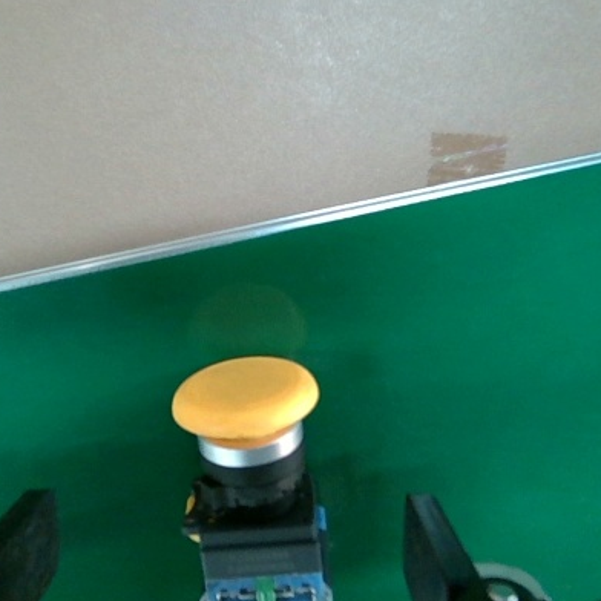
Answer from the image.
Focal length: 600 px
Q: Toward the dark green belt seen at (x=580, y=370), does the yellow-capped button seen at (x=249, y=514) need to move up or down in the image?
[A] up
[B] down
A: A
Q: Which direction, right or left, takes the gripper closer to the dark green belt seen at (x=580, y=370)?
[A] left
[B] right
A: B
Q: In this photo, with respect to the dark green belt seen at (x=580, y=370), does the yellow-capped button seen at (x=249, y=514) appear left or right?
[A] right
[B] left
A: B
